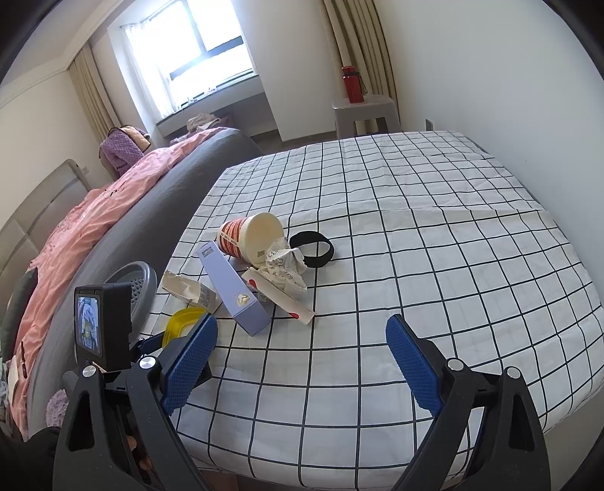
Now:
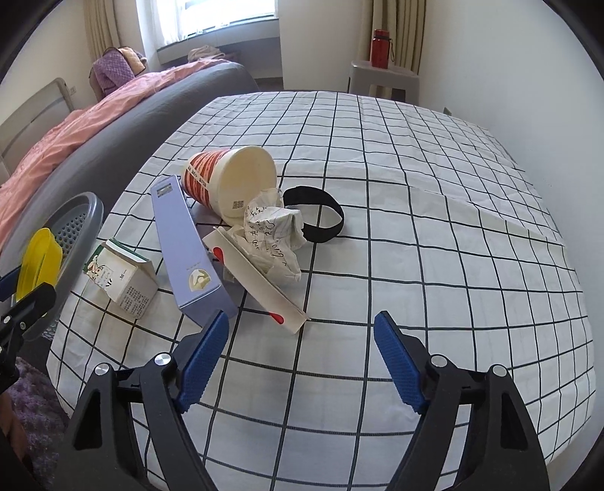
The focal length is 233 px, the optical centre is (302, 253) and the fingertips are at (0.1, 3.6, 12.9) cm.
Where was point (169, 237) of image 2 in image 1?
[220, 281]
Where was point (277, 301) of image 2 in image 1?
[293, 305]
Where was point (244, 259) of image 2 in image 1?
[268, 283]
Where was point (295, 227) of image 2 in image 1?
[296, 259]
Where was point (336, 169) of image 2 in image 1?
[326, 212]
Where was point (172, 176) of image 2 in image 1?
[209, 241]
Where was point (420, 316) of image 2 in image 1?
[395, 299]
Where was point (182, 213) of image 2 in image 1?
[225, 264]
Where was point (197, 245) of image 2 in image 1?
[239, 282]
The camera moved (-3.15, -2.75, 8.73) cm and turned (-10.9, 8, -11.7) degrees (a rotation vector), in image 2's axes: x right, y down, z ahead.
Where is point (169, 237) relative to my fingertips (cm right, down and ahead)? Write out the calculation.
Match in image 1: (220, 281)
Lens distortion: too large to triangulate
Depth by eye ≈ 15.1 cm
Right of the camera ≈ -9.8 cm
Down from the camera ≈ -1.1 cm
From the fingertips = (right, down, depth) - fingertips = (-9.8, -1.1, 15.1) - (0.1, 3.6, 12.9) = (-9.9, -4.7, 2.2) cm
Between the fingers? no
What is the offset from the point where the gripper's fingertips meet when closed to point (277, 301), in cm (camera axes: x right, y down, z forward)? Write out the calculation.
Match in image 1: (293, 305)
Lens distortion: small
Without the rotation = (293, 305) rotated by (10.9, -8, 11.7) degrees = (255, 254)
Disparity in y = 254 - 301 = -47 px
Pixels from centre = 254 - 253 = 1 px
Depth = (focal length × move down - pixels from centre × move ahead) / disparity = (233 × (-2.75) - 1 × 8.73) / (-47) = (-640.75 - 8.73) / (-47) = -649.48 / (-47) = 13.8 cm
Right of the camera = (x - centre x) × depth / focal length = (277 - 302) × 13.8 / 233 = -1.5 cm
Down from the camera = (y - centre y) × depth / focal length = (301 - 253) × 13.8 / 233 = 2.8 cm
From the fingertips = (right, down, depth) - fingertips = (-1.5, 2.8, 13.8) - (0.1, 3.6, 12.9) = (-1.6, -0.8, 0.9) cm
Between the fingers? maybe
